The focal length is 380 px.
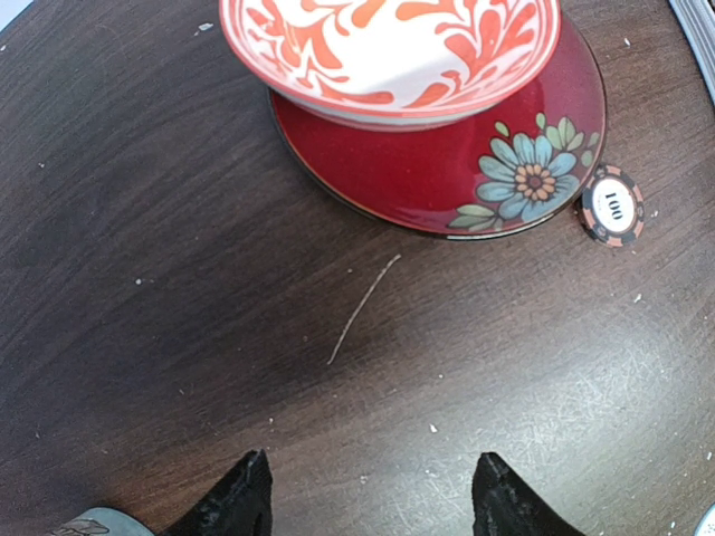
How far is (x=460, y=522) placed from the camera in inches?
6.03

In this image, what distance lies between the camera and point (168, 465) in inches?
6.10

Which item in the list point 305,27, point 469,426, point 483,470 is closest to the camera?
point 483,470

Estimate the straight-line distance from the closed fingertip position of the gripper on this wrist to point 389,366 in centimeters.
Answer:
6.6

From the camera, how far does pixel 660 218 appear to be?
0.159 m

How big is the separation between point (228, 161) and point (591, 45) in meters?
0.211

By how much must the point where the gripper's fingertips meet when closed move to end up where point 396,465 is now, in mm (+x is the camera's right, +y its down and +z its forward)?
(12, 30, 62)

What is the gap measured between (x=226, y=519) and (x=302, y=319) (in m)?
0.100

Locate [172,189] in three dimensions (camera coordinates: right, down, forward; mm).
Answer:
(-93, -43, 160)

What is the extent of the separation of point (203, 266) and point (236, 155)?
0.053 metres

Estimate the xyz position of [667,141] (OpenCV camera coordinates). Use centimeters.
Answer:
(17.5, -8.0, 16.0)

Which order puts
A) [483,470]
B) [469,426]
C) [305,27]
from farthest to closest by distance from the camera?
[469,426]
[305,27]
[483,470]

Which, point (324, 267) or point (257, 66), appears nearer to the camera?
point (257, 66)

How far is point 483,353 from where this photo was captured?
0.514ft

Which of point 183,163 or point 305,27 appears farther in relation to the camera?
point 183,163

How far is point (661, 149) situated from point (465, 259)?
0.142 m

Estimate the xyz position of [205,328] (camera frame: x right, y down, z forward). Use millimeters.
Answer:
(-73, 22, 157)

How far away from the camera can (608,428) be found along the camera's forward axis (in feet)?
0.507

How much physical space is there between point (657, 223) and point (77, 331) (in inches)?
12.35

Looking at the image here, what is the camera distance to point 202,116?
0.529ft

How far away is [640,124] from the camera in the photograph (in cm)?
16.1

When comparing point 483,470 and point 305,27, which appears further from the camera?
point 305,27

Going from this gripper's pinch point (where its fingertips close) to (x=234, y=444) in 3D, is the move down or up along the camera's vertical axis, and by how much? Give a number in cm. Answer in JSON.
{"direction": "down", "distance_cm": 2.4}

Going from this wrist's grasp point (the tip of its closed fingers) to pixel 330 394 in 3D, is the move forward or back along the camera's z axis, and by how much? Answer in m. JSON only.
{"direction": "forward", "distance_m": 0.063}

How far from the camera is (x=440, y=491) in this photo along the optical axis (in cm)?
15.4

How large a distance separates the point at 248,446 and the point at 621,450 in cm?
19.0

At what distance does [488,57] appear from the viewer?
0.124 m
